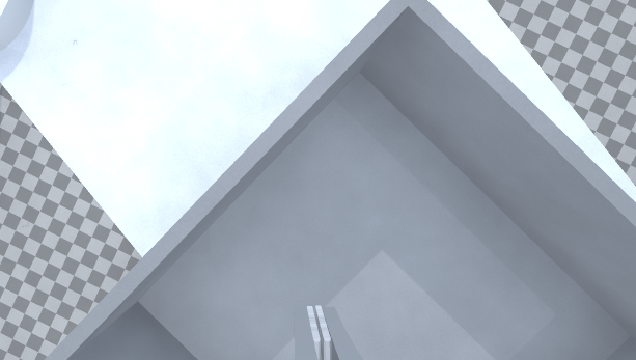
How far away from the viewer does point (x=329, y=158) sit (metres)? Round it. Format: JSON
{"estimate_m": 0.21}
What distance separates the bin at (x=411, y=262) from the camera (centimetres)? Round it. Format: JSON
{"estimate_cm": 21}
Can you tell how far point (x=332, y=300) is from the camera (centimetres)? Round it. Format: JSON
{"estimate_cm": 21}
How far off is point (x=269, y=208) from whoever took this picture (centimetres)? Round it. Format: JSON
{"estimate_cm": 21}
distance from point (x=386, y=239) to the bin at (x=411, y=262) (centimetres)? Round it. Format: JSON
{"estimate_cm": 2}
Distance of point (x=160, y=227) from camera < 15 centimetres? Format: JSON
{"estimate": false}
